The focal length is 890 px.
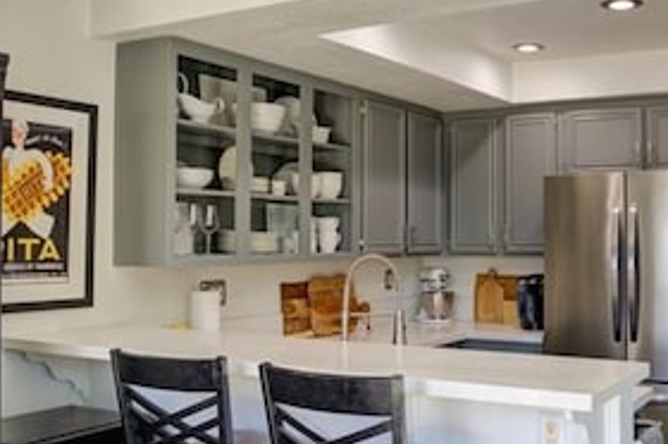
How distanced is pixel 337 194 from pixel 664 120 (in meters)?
1.85

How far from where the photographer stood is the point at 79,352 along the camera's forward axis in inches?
121

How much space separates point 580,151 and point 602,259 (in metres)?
0.86

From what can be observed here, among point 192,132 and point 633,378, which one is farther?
point 192,132

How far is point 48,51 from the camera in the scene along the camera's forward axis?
354 centimetres

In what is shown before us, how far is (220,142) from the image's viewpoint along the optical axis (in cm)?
403

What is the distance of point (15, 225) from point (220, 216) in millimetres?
886

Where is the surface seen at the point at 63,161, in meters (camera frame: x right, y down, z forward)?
(-1.00, -0.22, 3.55)

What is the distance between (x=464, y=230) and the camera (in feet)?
17.9

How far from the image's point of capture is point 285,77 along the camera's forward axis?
13.8 ft

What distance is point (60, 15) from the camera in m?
3.60

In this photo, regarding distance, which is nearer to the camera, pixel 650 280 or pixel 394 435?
pixel 394 435

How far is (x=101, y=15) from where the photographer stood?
3.66 m

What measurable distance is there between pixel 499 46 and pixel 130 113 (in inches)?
81.1

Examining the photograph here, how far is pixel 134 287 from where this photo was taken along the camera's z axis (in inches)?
151

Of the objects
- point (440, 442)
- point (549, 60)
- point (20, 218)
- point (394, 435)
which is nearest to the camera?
point (394, 435)

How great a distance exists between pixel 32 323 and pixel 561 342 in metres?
2.58

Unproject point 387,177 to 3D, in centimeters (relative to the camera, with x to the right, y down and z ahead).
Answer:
(30, -24, 494)

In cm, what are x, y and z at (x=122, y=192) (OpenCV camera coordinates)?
(-83, -11, 373)

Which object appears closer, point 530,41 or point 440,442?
point 440,442

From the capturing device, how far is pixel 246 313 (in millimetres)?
4492

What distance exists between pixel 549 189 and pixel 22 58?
257 centimetres

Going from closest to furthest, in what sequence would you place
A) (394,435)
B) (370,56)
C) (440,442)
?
(394,435) < (440,442) < (370,56)
